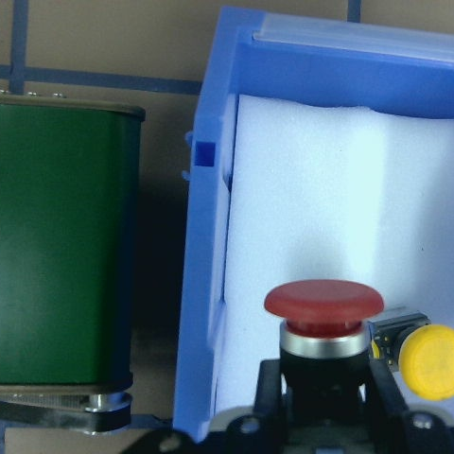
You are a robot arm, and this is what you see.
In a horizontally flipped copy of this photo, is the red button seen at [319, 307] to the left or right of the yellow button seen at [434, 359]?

Right.

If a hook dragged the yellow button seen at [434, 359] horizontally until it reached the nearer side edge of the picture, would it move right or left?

Right.

